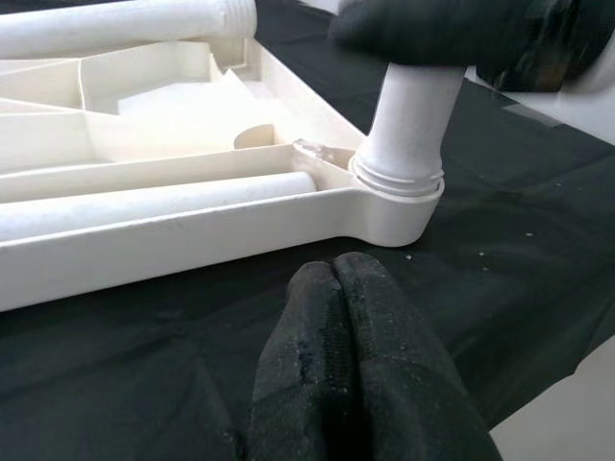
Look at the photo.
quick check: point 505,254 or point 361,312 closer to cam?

point 361,312

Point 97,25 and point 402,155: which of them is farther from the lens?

point 97,25

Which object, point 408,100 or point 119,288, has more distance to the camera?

point 119,288

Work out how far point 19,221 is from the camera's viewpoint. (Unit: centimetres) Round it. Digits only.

19

